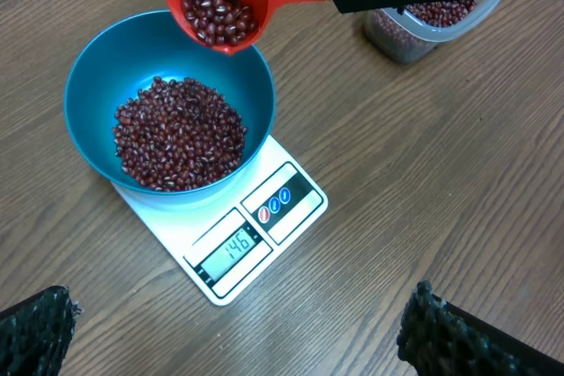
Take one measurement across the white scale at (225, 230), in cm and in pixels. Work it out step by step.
Physical span ≈ 15.0 cm
Edge pixels: (166, 248), (282, 148)
Span in pixels = √((282 - 166)² + (248 - 148)²) = 153 px
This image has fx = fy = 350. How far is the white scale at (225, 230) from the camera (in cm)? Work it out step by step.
Distance = focal length · physical span / span in pixels = 350 · 15.0 / 153 = 34.3 cm
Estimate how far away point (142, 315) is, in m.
0.318
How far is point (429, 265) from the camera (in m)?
0.355
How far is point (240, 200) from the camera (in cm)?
33.7
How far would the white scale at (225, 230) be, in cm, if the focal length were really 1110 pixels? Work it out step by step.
Distance = focal length · physical span / span in pixels = 1110 · 15.0 / 153 = 108.8 cm
